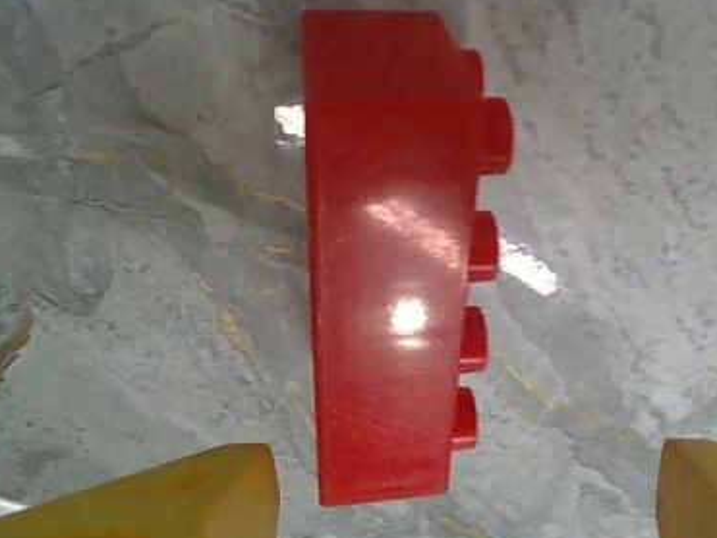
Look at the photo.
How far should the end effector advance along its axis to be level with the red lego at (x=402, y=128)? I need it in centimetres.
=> 0.6 centimetres more.
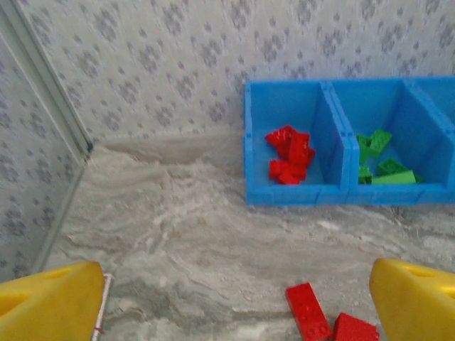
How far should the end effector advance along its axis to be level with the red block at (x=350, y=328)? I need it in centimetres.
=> 13.3 centimetres more.
